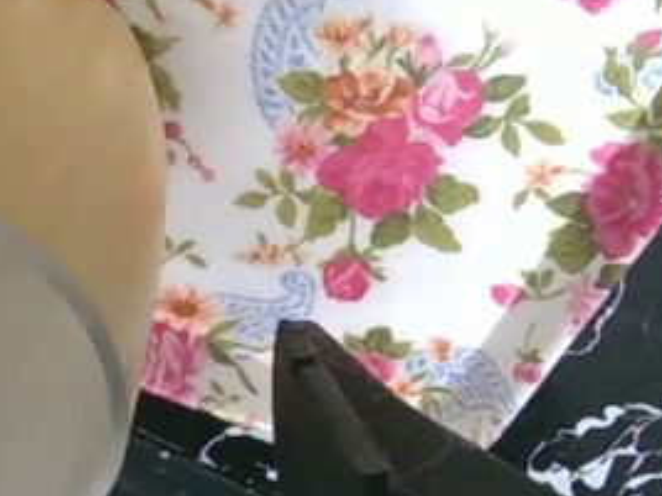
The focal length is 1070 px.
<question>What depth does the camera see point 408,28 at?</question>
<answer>I'd say 22.6 cm.</answer>
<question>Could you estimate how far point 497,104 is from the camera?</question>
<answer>About 23.6 cm.</answer>
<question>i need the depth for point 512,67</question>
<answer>The camera is 23.1 cm from point 512,67.</answer>
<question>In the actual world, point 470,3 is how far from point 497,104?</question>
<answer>They're about 2.4 cm apart.</answer>
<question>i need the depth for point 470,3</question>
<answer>Roughly 22.3 cm from the viewpoint.</answer>
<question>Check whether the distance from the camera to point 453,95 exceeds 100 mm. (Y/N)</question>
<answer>Y.</answer>
